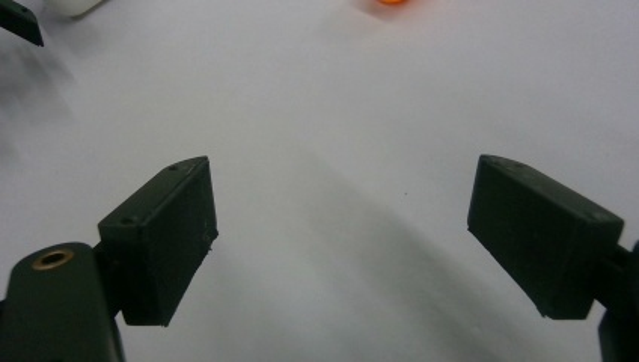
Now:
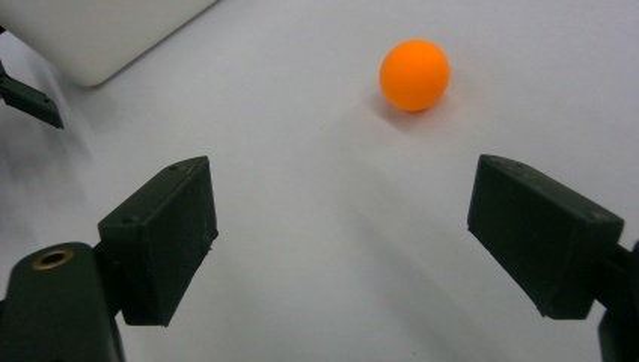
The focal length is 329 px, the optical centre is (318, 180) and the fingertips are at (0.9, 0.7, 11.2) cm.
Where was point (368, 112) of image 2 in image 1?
[353, 10]
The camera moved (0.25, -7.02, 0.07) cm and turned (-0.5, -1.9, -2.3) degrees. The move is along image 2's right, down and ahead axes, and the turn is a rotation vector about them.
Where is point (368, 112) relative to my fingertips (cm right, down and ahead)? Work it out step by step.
In image 1: (353, 10)
Lens distortion: small
Corrected for the turn = (353, 10) rotated by (0.5, 1.9, 2.3) degrees = (371, 7)
Disparity in y = 7 − 112 = -105 px
Pixels from centre = 7 − 180 = -173 px
Depth = (focal length × move down − pixels from centre × move ahead) ÷ disparity = (329 × (-7.02) − (-173) × 0.07) ÷ (-105) = (-2309.58 − (-12.11)) ÷ (-105) = -2297.47 ÷ (-105) = 21.9 cm
Right of the camera = (x − centre x) × depth ÷ focal length = (368 − 318) × 21.9 ÷ 329 = 3.3 cm
Down from the camera = (y − centre y) × depth ÷ focal length = (112 − 180) × 21.9 ÷ 329 = -4.5 cm
Offset = (right, down, depth) − fingertips = (3.3, -4.5, 21.9) − (0.9, 0.7, 11.2) = (2.4, -5.2, 10.7) cm
Between the fingers? no
